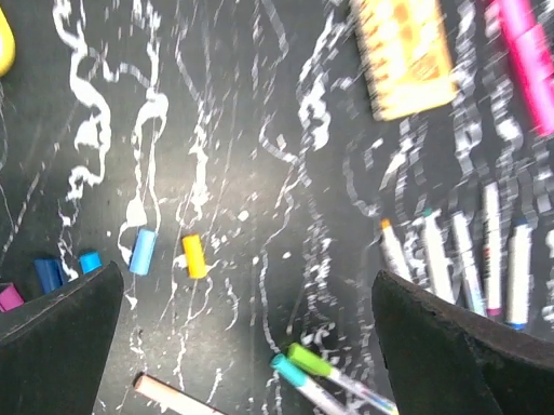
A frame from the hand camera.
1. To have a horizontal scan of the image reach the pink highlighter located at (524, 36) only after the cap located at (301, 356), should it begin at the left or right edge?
Left.
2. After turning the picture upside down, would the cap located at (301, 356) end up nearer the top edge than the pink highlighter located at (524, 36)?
Yes.
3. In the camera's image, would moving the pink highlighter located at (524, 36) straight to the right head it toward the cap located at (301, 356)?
No.
